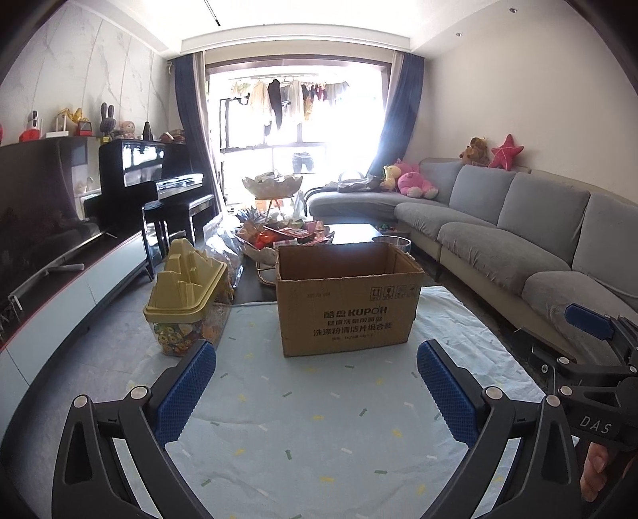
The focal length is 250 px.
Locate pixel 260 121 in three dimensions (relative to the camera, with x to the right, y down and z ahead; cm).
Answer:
(-79.9, -218.5, 302.8)

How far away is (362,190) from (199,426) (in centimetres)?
228.2

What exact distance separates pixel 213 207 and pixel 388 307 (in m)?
2.56

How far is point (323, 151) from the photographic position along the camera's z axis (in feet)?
13.14

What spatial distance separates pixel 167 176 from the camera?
2058 mm

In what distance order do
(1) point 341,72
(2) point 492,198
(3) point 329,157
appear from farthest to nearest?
(3) point 329,157 → (1) point 341,72 → (2) point 492,198

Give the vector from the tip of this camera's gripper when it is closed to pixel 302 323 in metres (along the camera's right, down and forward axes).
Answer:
(-0.020, 0.045, 0.240)

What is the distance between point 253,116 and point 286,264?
346.3cm

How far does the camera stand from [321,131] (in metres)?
3.73

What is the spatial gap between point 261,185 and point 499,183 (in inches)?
70.72

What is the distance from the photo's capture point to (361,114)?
305.3 cm

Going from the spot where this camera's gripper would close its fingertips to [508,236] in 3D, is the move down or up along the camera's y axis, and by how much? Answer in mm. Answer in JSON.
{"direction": "up", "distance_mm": 237}

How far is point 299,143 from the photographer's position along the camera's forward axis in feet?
12.78

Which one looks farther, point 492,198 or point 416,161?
point 416,161

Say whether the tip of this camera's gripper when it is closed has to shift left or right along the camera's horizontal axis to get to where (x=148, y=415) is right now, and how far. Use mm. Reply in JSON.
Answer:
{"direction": "left", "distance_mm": 55}

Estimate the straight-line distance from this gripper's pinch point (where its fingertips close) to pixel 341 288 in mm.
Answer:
223

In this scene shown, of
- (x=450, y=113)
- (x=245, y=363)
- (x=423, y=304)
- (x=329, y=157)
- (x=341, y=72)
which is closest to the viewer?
(x=245, y=363)

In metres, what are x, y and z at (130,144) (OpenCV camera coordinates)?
(-1.377, -0.943, 1.253)

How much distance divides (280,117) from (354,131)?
113.3 centimetres

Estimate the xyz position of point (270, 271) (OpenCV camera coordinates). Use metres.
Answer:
(-0.135, -0.001, 0.718)

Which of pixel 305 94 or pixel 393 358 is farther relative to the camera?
pixel 305 94

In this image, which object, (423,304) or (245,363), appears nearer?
(245,363)

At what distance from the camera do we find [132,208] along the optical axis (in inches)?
52.45

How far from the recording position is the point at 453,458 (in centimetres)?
20.5

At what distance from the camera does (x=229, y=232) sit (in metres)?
0.73

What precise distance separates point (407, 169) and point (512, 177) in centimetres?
134.6

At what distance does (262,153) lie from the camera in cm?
391.5
